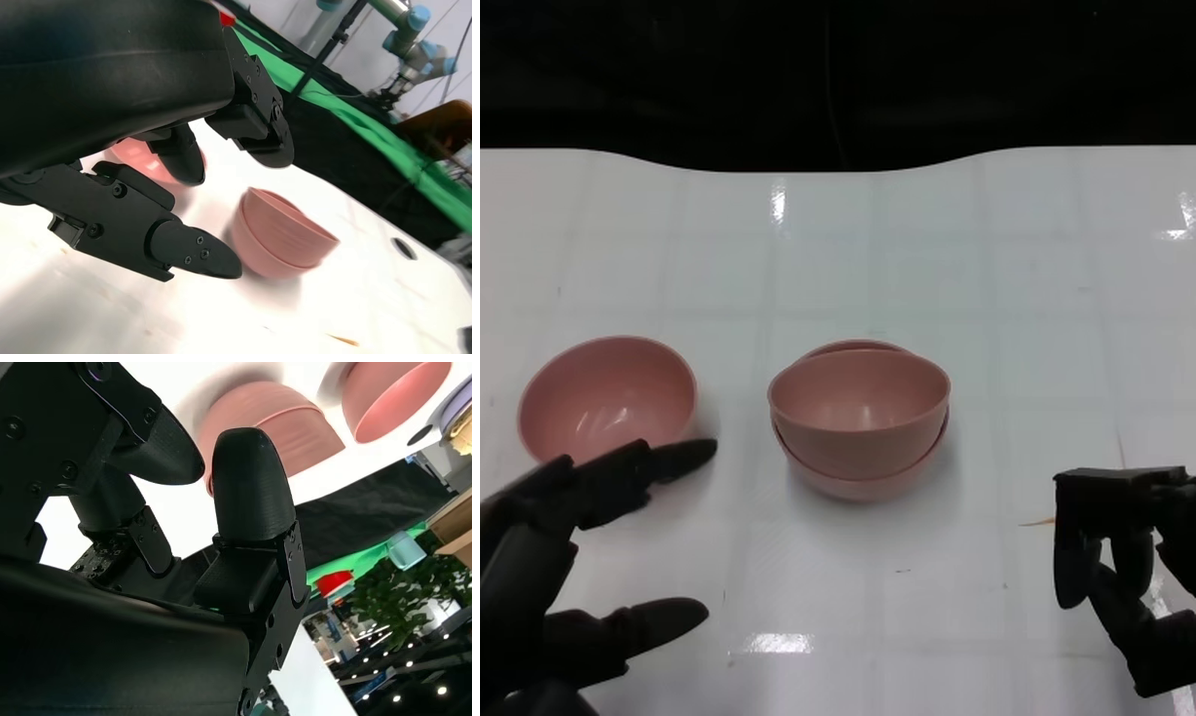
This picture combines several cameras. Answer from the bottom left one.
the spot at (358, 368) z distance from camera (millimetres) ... 371
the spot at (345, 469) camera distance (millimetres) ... 659
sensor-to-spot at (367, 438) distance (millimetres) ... 423
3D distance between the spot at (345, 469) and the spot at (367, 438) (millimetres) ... 240
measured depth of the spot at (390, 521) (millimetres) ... 985
